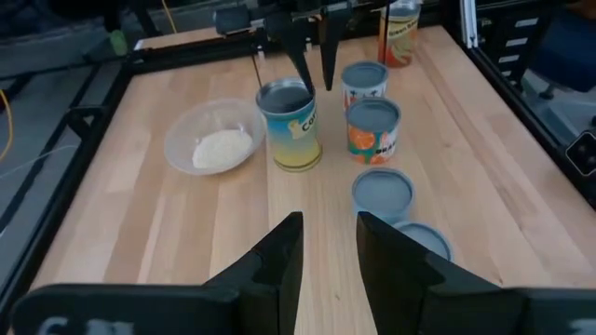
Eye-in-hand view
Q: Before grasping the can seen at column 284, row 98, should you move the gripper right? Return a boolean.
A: False
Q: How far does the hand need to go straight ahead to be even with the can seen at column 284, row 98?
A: It's 25 centimeters.
